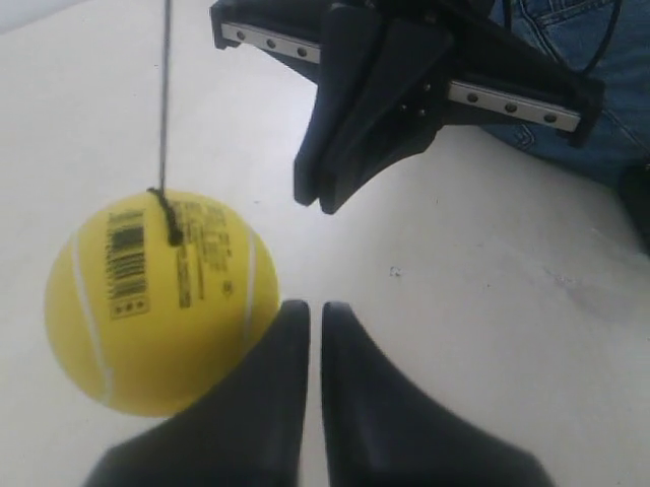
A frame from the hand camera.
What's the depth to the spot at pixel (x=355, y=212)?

40.8cm

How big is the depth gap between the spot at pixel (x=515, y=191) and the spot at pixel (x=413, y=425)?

40.4cm

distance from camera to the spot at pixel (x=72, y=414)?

24.4cm

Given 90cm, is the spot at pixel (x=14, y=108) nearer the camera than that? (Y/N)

Y

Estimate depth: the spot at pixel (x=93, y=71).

53.8cm

